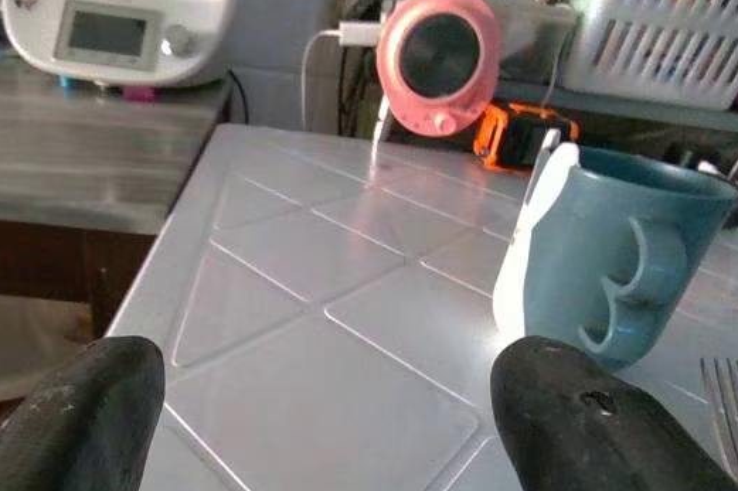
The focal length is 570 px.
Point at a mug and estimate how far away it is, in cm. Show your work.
Pixel: (608, 251)
Endpoints: (515, 225), (689, 283)
Size in the image = sqrt((689 - 515)^2 + (283 - 225)^2) = 183 px
Real size: about 7.4 cm
Distance = focal length * real size / size in the image = 570 * 7.4 / 183 = 23.0 cm
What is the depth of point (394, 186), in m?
0.52
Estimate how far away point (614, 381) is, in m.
0.08
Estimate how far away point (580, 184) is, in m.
0.23
